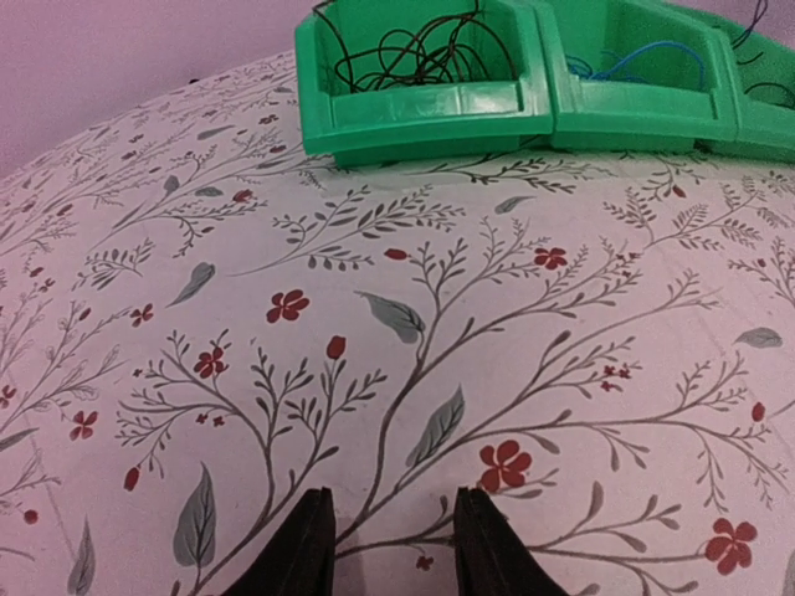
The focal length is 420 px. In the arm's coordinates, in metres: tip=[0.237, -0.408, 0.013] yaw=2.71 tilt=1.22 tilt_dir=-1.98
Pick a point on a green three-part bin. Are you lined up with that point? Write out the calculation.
Green three-part bin: pixel (686, 104)
Going straight down, the gripper lands at: (397, 515)
Offset right in the image ≈ 0.161 m
Offset up in the image ≈ 0.168 m
Image right, in the arm's axes = (cos(yaw), sin(yaw)) = (cos(2.71), sin(2.71)) = (-0.908, 0.418)
Image up, in the arm's axes = (-sin(yaw), cos(yaw)) = (-0.418, -0.908)
Move = offset right × image right + offset up × image up = 0.161 × (-0.908, 0.418) + 0.168 × (-0.418, -0.908) = (-0.216, -0.085) m
New position = tip + move = (0.237, -0.408) + (-0.216, -0.085) = (0.021, -0.493) m
Length of the move = √((-0.216)² + (-0.085)²) = 0.232 m
Lined up (within 0.02 m)? 0.232 ≥ 0.02, so no
